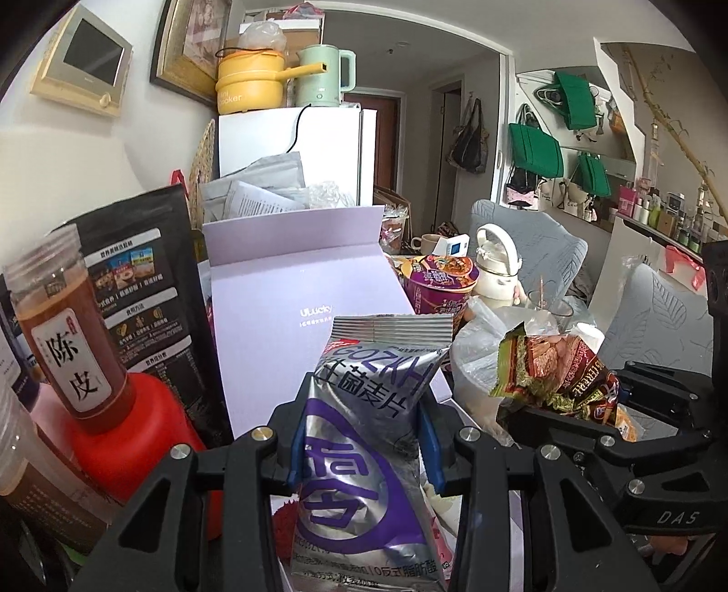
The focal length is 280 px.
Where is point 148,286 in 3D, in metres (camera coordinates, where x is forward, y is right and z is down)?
(0.187, -0.183, -0.019)

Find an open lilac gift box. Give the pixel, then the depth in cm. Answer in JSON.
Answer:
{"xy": [291, 292], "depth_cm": 30.3}

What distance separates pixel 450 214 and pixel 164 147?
107.80 inches

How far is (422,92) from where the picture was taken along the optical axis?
8.232ft

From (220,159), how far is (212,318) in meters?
0.70

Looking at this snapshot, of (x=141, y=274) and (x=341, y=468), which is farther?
(x=141, y=274)

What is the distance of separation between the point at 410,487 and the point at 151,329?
0.775 feet

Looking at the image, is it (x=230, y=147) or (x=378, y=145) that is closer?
(x=230, y=147)

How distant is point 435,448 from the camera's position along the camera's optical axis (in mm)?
75

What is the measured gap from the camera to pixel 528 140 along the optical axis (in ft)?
4.31

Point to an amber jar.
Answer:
[68,337]

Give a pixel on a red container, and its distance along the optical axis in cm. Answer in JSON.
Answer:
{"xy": [150, 433], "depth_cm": 12.2}

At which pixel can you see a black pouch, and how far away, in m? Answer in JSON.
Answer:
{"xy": [141, 283], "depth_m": 0.182}

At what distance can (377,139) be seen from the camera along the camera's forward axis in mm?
3262

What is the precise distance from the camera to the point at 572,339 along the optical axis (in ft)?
0.37

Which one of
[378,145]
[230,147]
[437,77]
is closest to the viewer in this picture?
[230,147]

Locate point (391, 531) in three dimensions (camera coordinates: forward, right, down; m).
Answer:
(0.063, 0.008, 0.066)

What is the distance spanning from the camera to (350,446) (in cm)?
8.3

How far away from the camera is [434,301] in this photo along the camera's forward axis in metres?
0.43

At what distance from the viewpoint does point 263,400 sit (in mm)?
235

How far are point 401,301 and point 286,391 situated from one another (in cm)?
16.9
